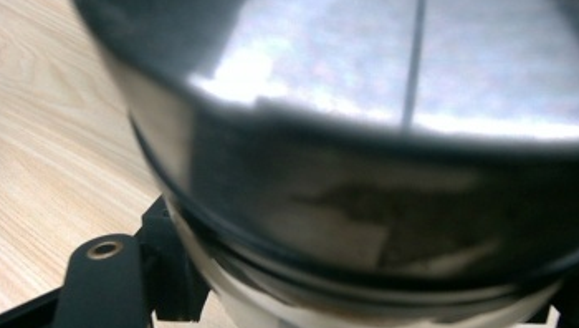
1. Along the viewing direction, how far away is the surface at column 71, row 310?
Roughly 52 millimetres.
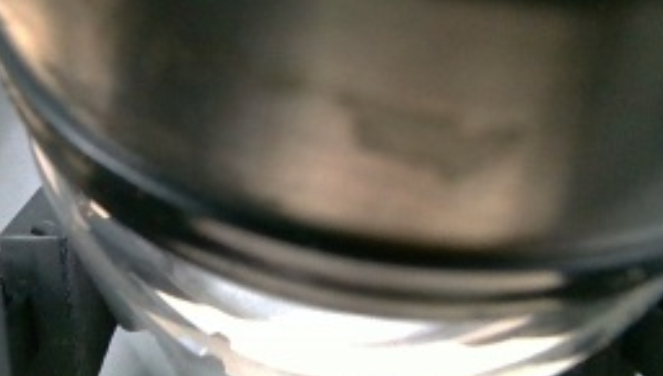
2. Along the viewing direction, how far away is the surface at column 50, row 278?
Roughly 72 millimetres.
